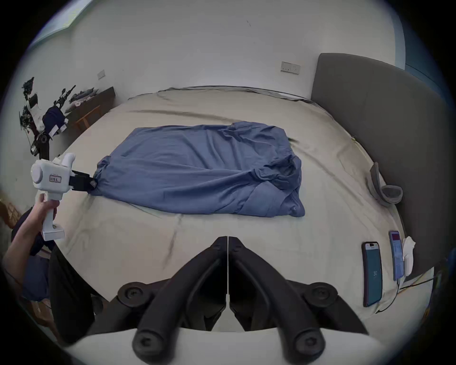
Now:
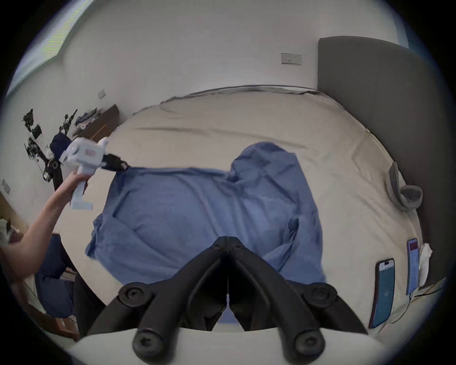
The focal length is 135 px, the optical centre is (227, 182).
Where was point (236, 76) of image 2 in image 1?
[236, 76]
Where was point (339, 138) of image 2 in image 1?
[325, 139]
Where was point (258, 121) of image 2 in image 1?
[254, 115]
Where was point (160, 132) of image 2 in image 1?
[158, 115]
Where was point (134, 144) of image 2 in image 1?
[129, 123]
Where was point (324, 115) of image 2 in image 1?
[314, 120]
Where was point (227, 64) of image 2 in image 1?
[229, 64]
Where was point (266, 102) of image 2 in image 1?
[262, 102]
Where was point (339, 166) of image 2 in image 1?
[325, 159]
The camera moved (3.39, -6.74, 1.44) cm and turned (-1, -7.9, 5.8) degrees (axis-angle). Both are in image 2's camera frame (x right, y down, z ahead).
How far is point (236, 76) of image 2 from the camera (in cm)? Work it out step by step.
Match in image 1: (236, 76)
Lens distortion: too large to triangulate
Depth by eye ≈ 94.5 cm
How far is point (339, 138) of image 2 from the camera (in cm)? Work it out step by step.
Match in image 1: (325, 139)
Lens distortion: too large to triangulate
Depth by eye ≈ 37.7 cm
